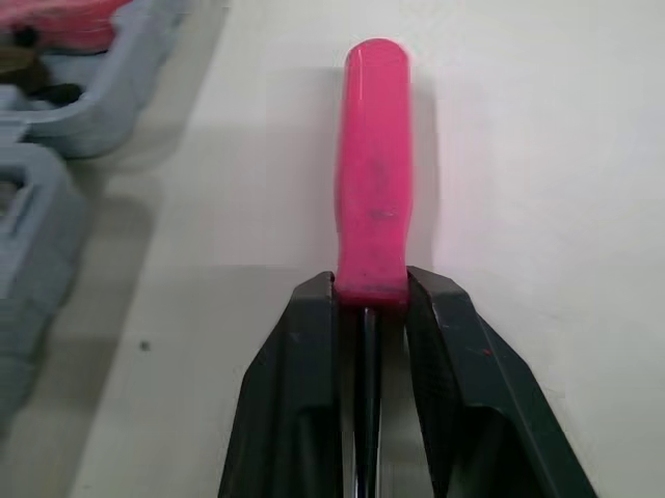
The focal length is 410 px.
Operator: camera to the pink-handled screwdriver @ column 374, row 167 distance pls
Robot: 95mm
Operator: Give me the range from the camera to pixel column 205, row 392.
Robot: 89mm
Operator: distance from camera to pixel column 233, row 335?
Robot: 95mm
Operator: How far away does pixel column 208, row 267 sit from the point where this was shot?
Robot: 104mm
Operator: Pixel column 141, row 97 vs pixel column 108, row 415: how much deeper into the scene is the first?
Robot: 40mm
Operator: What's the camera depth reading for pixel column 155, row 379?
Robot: 91mm
